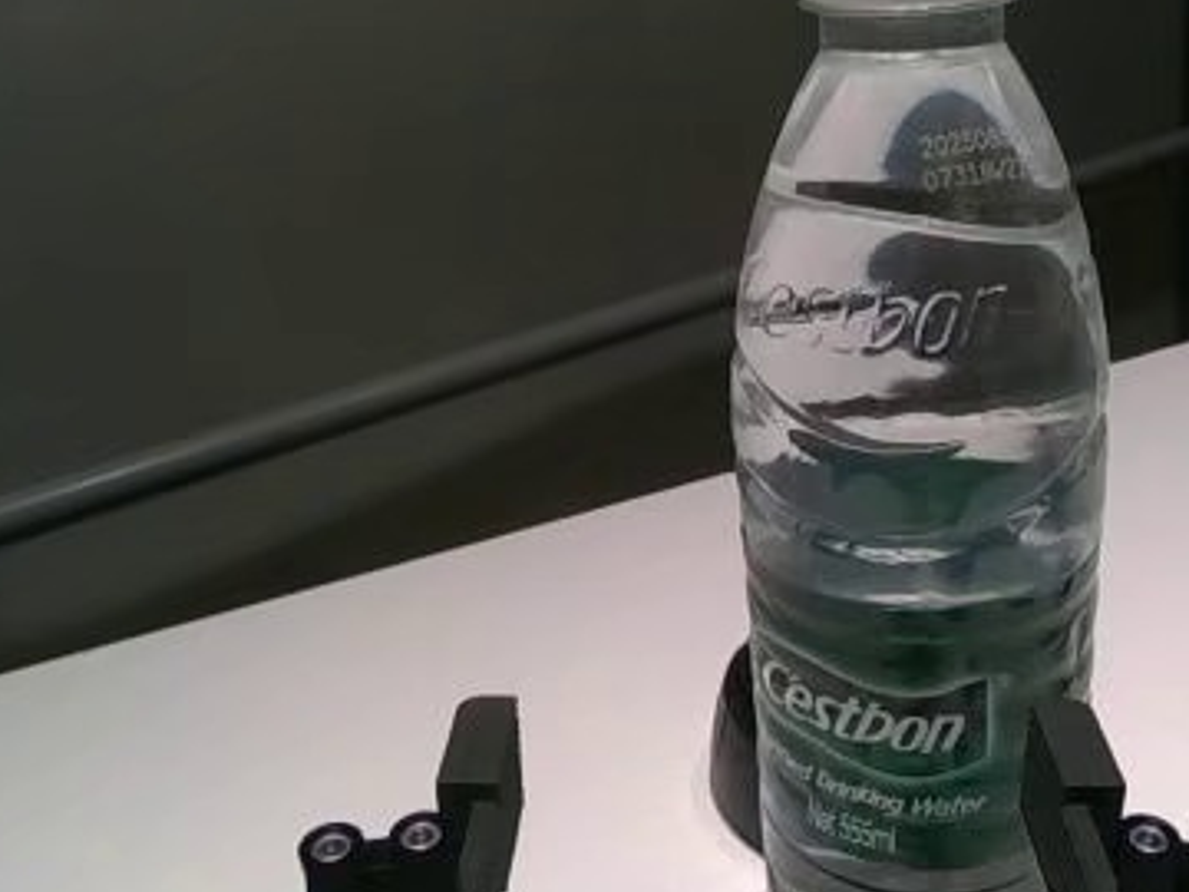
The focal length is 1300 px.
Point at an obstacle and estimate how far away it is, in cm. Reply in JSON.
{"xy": [913, 454], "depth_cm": 20.2}
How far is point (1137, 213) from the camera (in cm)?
121.3
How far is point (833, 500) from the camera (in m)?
0.212
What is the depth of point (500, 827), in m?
0.153
